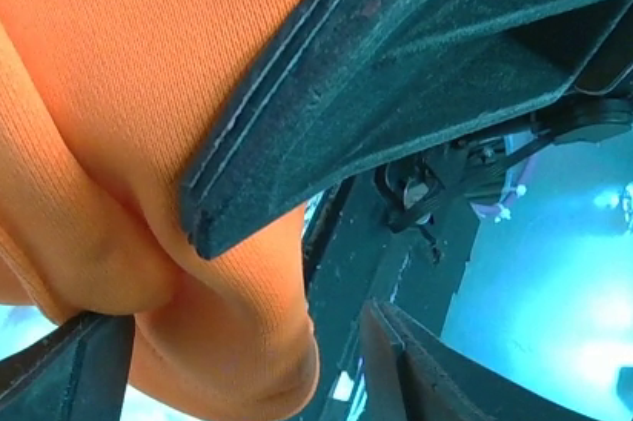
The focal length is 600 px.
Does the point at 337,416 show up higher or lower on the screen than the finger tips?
Lower.
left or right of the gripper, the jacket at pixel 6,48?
Left.
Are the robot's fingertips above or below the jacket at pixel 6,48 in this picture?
Below.
